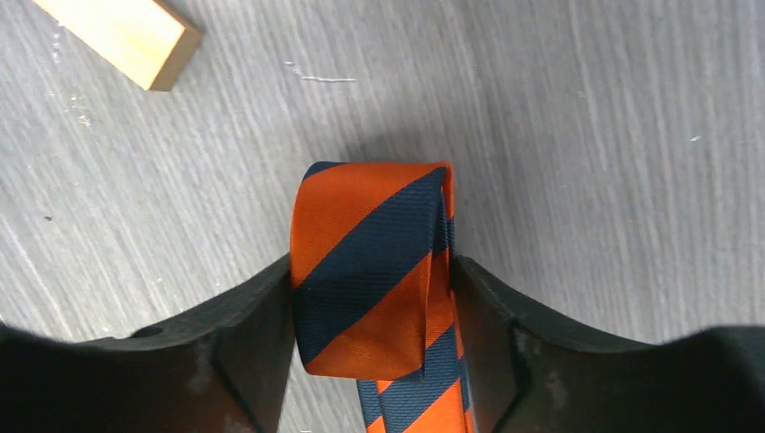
If the arm swaps the places of the orange-and-navy diagonally striped fabric necktie and the wooden block at x=133, y=31, which way does the wooden block at x=133, y=31 travel in the image, left or right?
right
Starting above the wooden block at x=133, y=31, does the gripper need to move left in the image to reach the orange-and-navy diagonally striped fabric necktie?
no
In OpenGL-style texture coordinates with v = 0 at the bottom of the image, which has the smaller v, the wooden block at x=133, y=31 or the orange-and-navy diagonally striped fabric necktie?
the orange-and-navy diagonally striped fabric necktie
If y grows downward from the top of the photo, does the wooden block at x=133, y=31 have a bigger y than the orange-and-navy diagonally striped fabric necktie?
no
